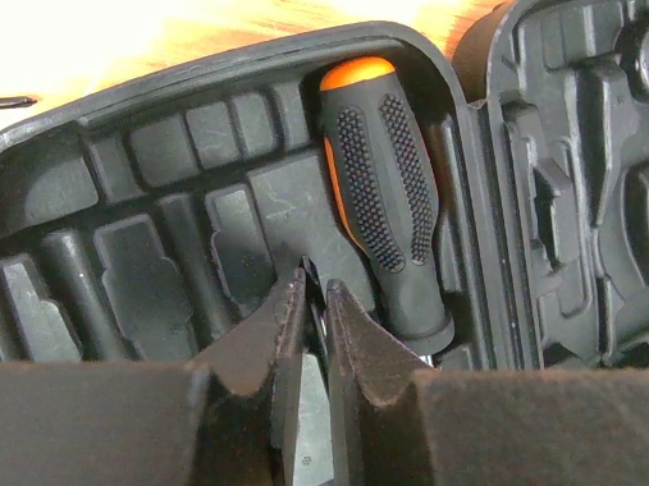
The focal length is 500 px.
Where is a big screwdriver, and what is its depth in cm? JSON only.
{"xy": [383, 184], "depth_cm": 14.0}
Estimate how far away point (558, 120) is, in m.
0.187
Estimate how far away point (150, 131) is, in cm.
13.3
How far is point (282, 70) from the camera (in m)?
0.133
